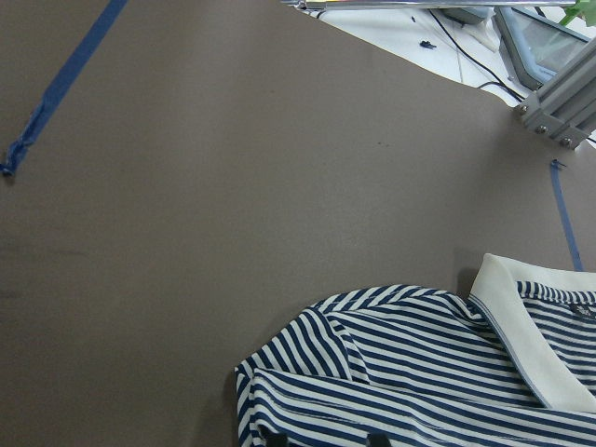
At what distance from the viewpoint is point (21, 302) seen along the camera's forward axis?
0.19 m

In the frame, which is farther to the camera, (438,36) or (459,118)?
(438,36)

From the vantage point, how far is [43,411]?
6.78 inches

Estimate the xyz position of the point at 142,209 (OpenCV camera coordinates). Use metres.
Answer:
(-0.084, -0.009, 0.233)

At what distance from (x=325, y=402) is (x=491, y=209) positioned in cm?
22.2

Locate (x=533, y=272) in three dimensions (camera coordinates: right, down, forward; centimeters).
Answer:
(16.8, 3.3, 30.9)

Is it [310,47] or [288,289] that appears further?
[310,47]

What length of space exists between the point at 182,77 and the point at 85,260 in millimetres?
145

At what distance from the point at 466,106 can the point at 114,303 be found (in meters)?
0.35

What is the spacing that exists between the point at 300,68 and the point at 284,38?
0.03 metres

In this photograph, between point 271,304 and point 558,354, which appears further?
point 558,354

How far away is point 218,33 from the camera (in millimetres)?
329

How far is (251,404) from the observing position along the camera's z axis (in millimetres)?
196

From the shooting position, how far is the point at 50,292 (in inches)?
7.69

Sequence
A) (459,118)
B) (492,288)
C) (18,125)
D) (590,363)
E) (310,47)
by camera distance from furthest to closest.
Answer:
(459,118)
(310,47)
(590,363)
(492,288)
(18,125)

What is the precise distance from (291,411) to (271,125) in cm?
18.6

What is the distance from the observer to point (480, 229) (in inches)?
13.02

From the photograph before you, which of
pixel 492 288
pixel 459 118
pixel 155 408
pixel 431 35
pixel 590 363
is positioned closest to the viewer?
pixel 155 408

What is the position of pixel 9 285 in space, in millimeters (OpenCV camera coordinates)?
(-127, 26, 190)

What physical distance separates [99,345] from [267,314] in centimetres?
8.2

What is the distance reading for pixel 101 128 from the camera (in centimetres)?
24.8

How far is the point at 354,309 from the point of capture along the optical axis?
24.7cm

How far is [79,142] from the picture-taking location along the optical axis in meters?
0.24
